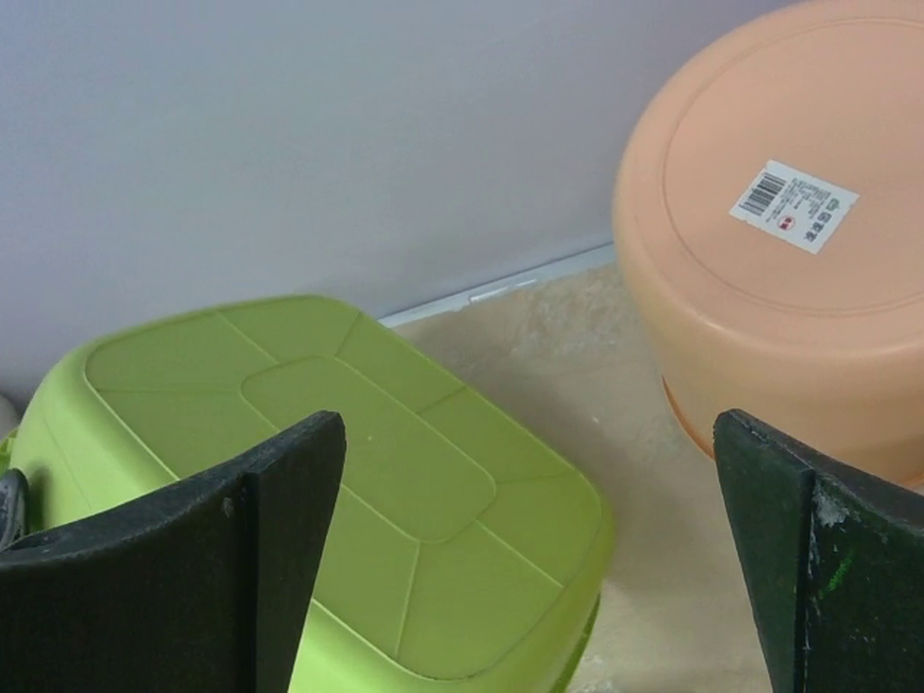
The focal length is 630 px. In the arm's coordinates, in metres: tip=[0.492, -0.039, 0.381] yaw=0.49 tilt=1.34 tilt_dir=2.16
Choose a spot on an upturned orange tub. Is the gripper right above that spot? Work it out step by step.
Upturned orange tub: at (864, 217)
Spot straight below the gripper: (713, 565)
Gap right in the image ≈ 0.104 m
Gap up in the image ≈ 0.109 m
Image right, in the arm's axes = (cos(yaw), sin(yaw)) = (cos(0.49), sin(0.49)) = (0.882, 0.471)
Image up, in the arm's axes = (-sin(yaw), cos(yaw)) = (-0.471, 0.882)
Move = gap right * image right + gap up * image up = 0.104 * (0.882, 0.471) + 0.109 * (-0.471, 0.882) = (0.040, 0.145) m
Goal = tip + move = (0.492, -0.039) + (0.040, 0.145) = (0.532, 0.106) m
Length of the move = sqrt(0.040^2 + 0.145^2) = 0.150 m
Lined up (within 0.02 m)? 0.150 >= 0.02, so no
